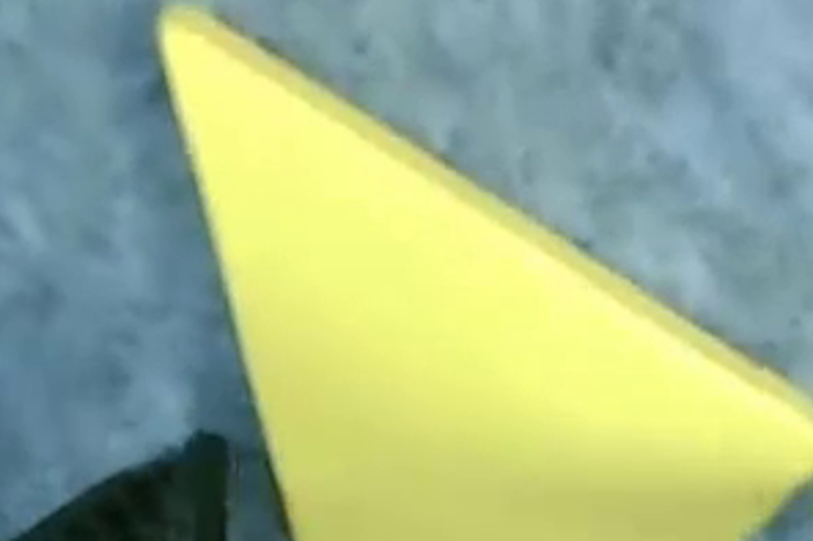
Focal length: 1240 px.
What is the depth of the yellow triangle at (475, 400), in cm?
11.0
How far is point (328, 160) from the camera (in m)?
0.100
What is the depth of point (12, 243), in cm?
11.1
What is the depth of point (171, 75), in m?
0.100
